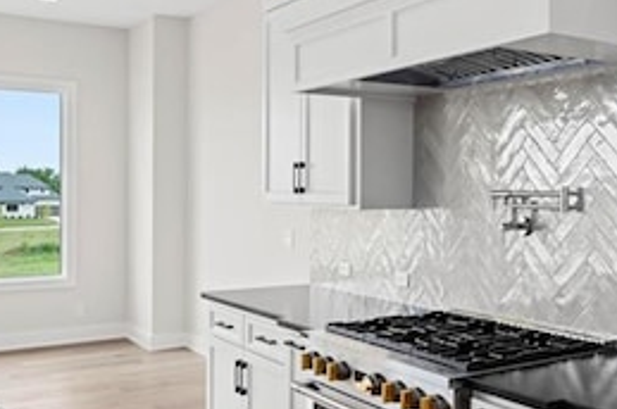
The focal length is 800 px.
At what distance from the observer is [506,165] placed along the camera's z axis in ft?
10.3

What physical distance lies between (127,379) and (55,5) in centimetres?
303

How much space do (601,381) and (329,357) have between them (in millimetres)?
1082

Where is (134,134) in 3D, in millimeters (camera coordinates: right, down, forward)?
(-1539, -643, 7569)

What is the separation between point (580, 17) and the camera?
6.84ft

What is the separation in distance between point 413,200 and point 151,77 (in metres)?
3.97

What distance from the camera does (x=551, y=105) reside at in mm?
2895

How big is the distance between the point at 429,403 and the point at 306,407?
938 millimetres

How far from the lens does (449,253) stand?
11.4ft

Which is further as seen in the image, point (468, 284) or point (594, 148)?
point (468, 284)

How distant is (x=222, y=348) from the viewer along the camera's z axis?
4140 millimetres

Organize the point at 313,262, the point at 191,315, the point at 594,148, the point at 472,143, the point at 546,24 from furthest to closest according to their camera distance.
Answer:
the point at 191,315
the point at 313,262
the point at 472,143
the point at 594,148
the point at 546,24

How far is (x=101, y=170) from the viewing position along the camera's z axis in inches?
300

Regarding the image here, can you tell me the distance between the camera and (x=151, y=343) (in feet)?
23.4

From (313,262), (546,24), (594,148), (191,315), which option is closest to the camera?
(546,24)

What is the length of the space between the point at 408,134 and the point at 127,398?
10.0 feet

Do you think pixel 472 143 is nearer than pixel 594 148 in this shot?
No

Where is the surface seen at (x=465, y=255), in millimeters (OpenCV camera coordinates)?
(683, 220, 3375)

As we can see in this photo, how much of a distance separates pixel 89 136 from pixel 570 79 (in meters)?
5.56

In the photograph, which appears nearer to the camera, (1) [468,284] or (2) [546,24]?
(2) [546,24]

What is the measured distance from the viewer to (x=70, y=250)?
7.54 metres

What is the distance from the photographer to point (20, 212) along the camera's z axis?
7426 millimetres

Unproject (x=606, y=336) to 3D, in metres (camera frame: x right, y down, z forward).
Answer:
(1.03, 0.46, 2.65)
